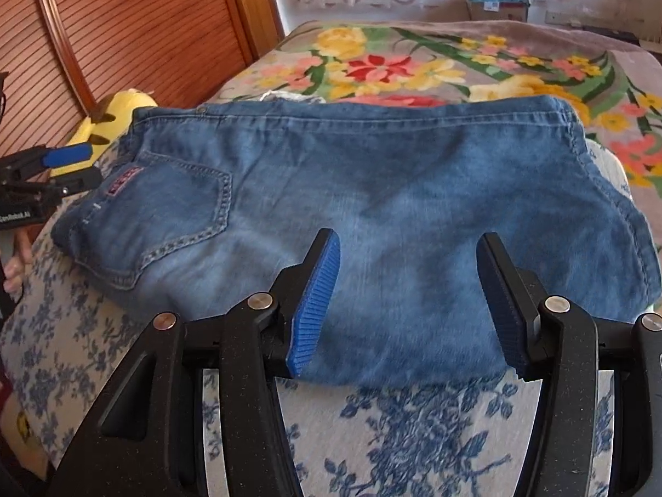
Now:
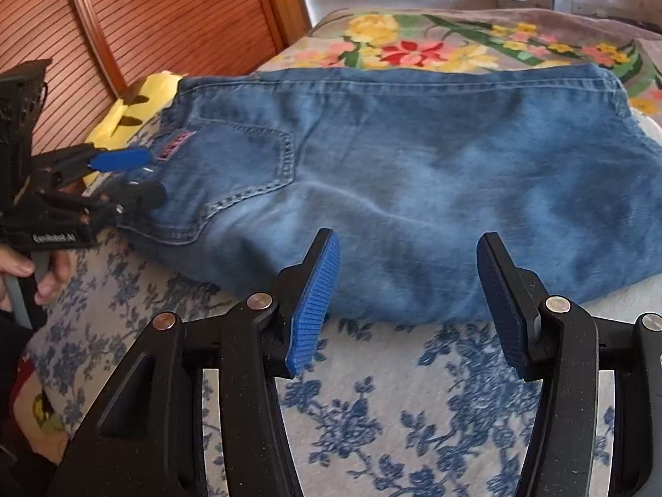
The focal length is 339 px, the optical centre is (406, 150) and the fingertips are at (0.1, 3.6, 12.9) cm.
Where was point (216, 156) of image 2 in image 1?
[157, 199]
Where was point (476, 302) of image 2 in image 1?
[385, 370]
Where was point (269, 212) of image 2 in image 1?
[196, 266]
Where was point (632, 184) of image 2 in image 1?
[575, 239]
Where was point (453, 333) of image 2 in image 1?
[374, 389]
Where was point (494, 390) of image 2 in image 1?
[413, 446]
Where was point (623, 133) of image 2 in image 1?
[575, 173]
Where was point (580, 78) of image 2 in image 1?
[532, 111]
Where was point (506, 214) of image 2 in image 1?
[428, 275]
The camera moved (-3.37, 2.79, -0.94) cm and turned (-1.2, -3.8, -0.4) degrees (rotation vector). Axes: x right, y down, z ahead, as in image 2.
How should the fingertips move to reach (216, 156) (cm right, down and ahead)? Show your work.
Same point in image 1: (157, 199)
Lens distortion: too large to triangulate
Depth by eye ≈ 22.9 cm
Right of the camera ≈ -14.5 cm
Down from the camera ≈ 0.4 cm
From the fingertips = (right, down, depth) - fingertips = (-14.5, 0.4, 22.9) - (0.1, 3.6, 12.9) = (-14.6, -3.2, 10.0) cm
Between the fingers? no
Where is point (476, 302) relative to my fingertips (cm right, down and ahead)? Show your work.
Same point in image 1: (385, 370)
Lens distortion: too large to triangulate
Depth by eye ≈ 14.5 cm
Right of the camera ≈ 3.3 cm
Down from the camera ≈ 7.1 cm
From the fingertips = (right, down, depth) - fingertips = (3.3, 7.1, 14.5) - (0.1, 3.6, 12.9) = (3.2, 3.5, 1.6) cm
Between the fingers? no
